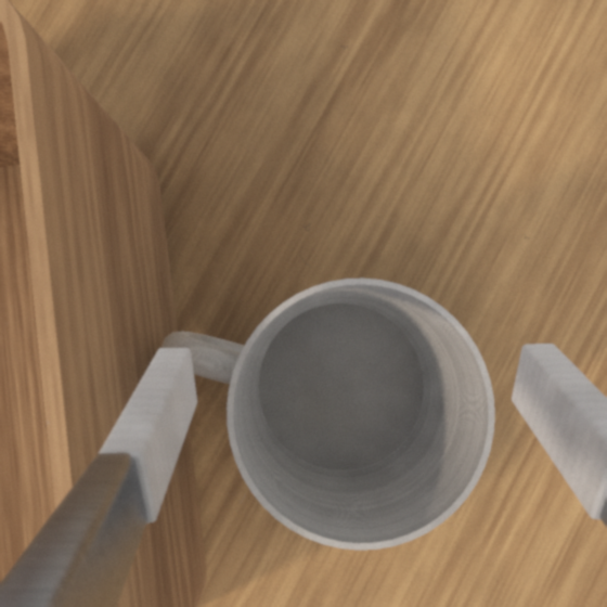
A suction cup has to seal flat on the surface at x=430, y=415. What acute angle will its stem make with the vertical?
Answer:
89°
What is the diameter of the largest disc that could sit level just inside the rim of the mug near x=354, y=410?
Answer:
68 mm
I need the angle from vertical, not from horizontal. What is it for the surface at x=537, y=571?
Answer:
90°
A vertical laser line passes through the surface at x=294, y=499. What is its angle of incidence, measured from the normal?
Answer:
90°
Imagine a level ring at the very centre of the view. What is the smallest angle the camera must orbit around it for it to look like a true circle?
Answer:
4°
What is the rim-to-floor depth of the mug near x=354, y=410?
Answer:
63 mm
